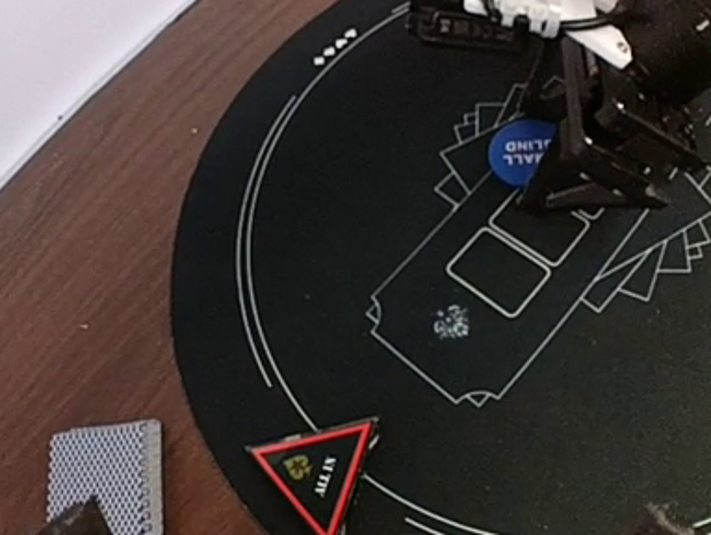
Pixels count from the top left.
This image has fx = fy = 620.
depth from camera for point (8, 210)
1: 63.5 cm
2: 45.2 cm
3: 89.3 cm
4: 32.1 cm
2
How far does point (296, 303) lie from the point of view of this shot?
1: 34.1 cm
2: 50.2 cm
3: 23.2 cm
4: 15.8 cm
1
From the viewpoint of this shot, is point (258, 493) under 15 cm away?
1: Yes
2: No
2
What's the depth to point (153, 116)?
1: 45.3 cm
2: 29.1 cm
1
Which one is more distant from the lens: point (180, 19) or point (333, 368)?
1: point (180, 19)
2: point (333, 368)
1
